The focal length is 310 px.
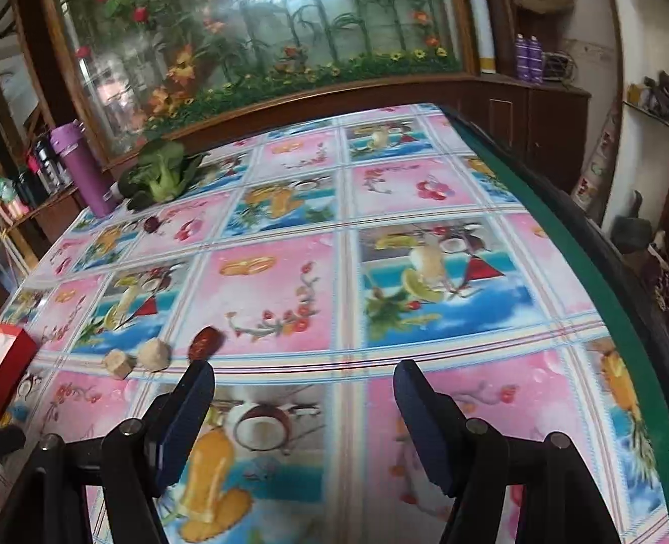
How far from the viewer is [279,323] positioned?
215mm

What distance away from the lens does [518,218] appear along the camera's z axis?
0.258 m

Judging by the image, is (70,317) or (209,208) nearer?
(70,317)

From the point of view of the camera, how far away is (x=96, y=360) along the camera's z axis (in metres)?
0.211

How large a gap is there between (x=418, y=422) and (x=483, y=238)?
0.665ft

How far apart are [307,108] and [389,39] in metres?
0.497

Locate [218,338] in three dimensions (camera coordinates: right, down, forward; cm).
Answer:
(-8.4, 4.8, 21.1)

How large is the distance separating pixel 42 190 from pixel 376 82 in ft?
6.143

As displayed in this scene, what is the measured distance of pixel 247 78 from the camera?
1132 millimetres

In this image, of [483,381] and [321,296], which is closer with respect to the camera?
[483,381]

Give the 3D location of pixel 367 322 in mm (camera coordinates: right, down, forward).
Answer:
(22, 33, 203)

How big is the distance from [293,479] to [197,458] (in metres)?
0.060

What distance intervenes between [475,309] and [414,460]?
4.19 inches

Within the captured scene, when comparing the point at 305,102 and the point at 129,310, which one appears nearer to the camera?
the point at 129,310

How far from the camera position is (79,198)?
1157 mm

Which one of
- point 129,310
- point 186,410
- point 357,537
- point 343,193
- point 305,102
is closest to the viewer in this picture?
point 186,410

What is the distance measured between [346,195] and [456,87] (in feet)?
3.719

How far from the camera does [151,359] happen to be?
0.190 meters

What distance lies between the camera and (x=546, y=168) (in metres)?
1.123

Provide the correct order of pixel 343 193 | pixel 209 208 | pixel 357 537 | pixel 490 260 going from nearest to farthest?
1. pixel 357 537
2. pixel 490 260
3. pixel 343 193
4. pixel 209 208

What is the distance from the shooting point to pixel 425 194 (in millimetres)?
314

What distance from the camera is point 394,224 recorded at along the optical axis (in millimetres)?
281

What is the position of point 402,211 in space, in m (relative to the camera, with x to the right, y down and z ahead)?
(0.067, -0.059, 0.296)
